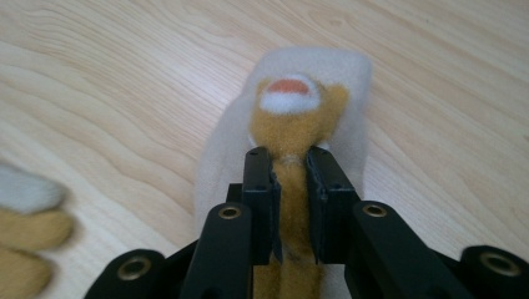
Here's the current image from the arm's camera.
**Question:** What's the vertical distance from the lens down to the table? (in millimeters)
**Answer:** It's 166 mm up.

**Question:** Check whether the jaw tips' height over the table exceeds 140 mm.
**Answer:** No

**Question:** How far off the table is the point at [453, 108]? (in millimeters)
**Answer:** It's 0 mm up.

